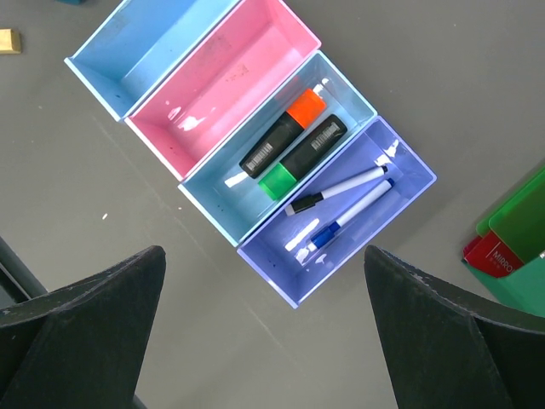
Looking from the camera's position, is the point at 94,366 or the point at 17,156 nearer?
the point at 94,366

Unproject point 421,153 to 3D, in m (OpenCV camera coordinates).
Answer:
(0.155, -0.056, 0.346)

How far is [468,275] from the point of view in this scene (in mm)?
353

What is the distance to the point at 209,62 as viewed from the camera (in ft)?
1.034

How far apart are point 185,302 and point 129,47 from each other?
278mm

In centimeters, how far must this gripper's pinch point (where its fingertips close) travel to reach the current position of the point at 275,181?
19.8

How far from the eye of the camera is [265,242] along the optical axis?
361 millimetres

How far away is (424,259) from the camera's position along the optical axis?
35.6cm

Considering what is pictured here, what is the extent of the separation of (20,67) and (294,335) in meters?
0.432

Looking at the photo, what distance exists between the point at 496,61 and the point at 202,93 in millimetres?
301

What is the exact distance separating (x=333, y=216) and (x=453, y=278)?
145 millimetres

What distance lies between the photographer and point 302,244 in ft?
1.180

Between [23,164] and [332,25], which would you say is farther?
[23,164]

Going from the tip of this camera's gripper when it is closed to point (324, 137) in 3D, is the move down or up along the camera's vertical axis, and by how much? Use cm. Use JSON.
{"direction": "up", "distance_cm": 9.0}

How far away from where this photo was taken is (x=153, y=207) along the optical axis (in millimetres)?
376

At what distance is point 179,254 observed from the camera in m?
0.379

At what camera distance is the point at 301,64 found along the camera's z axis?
0.276m

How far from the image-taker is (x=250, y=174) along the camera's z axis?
34.6 centimetres

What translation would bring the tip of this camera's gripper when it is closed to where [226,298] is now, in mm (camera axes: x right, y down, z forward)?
(-48, 84, 230)

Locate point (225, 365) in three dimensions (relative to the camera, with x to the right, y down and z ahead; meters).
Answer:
(-0.055, 0.185, 0.388)

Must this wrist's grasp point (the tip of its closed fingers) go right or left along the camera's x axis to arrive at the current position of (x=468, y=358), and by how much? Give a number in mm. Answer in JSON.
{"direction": "right", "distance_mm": 47}

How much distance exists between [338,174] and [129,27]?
0.247 meters

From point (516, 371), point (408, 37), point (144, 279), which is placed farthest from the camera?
point (408, 37)

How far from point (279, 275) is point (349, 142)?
0.138 meters

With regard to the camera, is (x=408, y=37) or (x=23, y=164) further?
(x=23, y=164)

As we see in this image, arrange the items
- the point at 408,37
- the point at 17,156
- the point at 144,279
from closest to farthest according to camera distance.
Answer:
the point at 144,279
the point at 408,37
the point at 17,156

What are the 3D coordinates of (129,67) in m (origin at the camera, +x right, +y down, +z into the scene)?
(-0.152, -0.149, 0.353)
